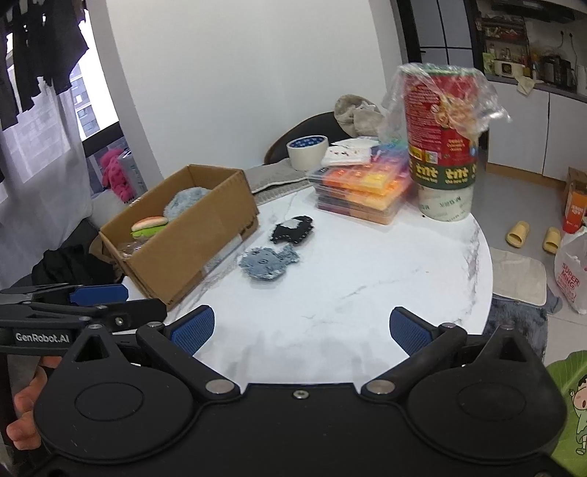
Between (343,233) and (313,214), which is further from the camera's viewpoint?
(313,214)

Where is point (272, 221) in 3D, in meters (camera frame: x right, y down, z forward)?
(-0.046, -0.034, 0.436)

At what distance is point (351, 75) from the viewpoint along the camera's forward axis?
2.708ft

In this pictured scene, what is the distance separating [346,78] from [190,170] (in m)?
0.70

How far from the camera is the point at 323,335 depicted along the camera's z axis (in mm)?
252

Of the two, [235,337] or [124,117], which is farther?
[124,117]

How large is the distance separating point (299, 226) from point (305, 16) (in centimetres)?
88.1

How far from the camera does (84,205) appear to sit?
4.642 feet

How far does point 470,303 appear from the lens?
23.4 cm

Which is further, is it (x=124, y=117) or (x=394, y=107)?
(x=124, y=117)

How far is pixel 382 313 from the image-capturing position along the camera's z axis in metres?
0.26

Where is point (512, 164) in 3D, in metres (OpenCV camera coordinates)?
(1.598, -0.593, 1.549)

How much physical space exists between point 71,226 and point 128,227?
1667mm

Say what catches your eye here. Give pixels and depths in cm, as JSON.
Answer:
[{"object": "wrapped canister", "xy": [444, 147], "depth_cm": 27.5}, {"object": "denim toy", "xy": [267, 263], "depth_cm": 32.3}, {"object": "box", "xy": [191, 253], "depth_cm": 32.1}]

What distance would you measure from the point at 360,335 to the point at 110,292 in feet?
0.75

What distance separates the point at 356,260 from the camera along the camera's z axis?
12.79 inches

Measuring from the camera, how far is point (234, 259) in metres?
0.38

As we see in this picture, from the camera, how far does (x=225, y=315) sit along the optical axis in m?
0.30
